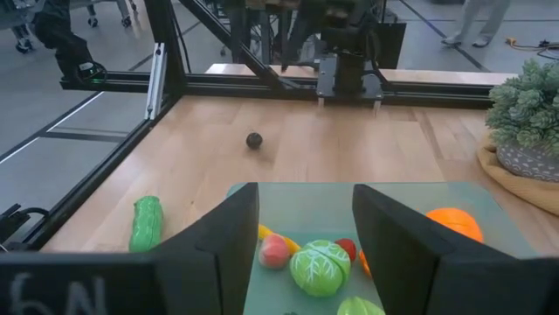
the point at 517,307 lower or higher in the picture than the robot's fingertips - lower
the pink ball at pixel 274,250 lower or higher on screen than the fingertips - lower
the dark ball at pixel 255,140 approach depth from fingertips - 32 cm
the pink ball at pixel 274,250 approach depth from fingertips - 13 cm
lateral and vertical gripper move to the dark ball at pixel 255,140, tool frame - left 5 cm / down 8 cm
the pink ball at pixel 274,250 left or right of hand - left
